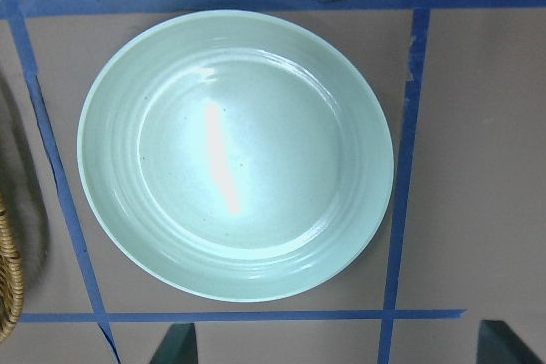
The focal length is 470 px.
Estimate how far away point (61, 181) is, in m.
0.322
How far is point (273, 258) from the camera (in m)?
0.340
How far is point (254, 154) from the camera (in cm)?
30.6
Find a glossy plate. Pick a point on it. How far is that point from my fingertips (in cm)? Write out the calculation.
Where the fingertips would meet: pixel (336, 331), depth: about 15.9 cm
Glossy plate: pixel (236, 151), depth: about 30.5 cm
Forward = object depth - fingertip depth = 30.5 - 15.9 = 14.6 cm
Right of the fingertips: about -5.5 cm
Down from the fingertips: about -8.2 cm
Straight-line distance = sqrt(forward^2 + right^2 + down^2) = sqrt(14.6^2 + (-5.5)^2 + (-8.2)^2) = 17.6 cm
